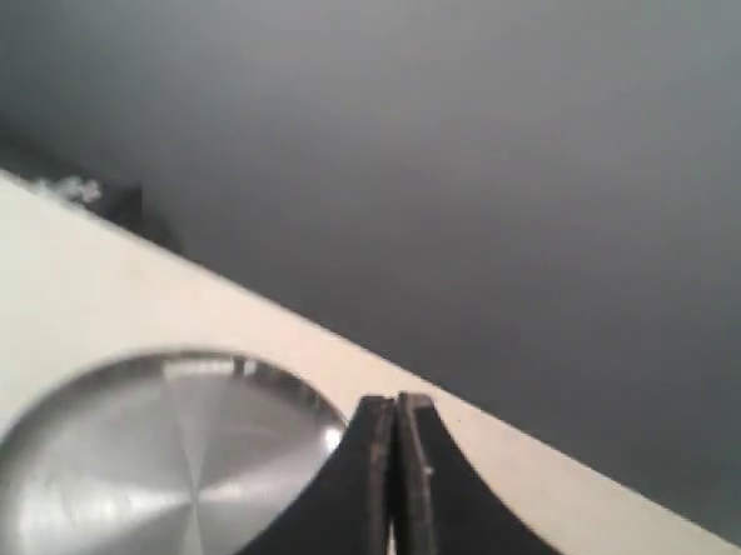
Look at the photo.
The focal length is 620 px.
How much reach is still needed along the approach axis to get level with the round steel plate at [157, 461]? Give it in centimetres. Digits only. 28.3
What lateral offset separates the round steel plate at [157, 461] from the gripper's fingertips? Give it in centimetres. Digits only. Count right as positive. -17.5
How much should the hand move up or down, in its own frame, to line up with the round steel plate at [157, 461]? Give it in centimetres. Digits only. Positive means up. -21.8
